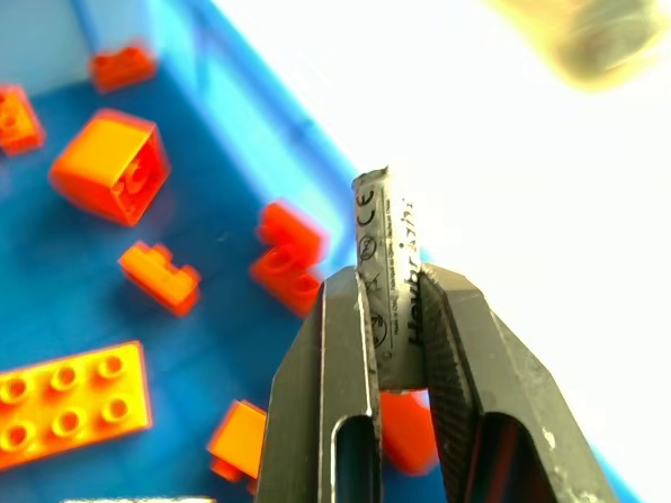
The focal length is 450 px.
less depth (the point at (313, 347) vs the point at (133, 173)): point at (313, 347)
lens-to-point at (71, 41) distance (m): 0.20
measured depth of the point at (467, 358) (m): 0.06
the point at (245, 199) depth from viewpoint (m): 0.19
distance camera to the point at (218, 219) (m): 0.19
depth to the point at (35, 169) (m): 0.19
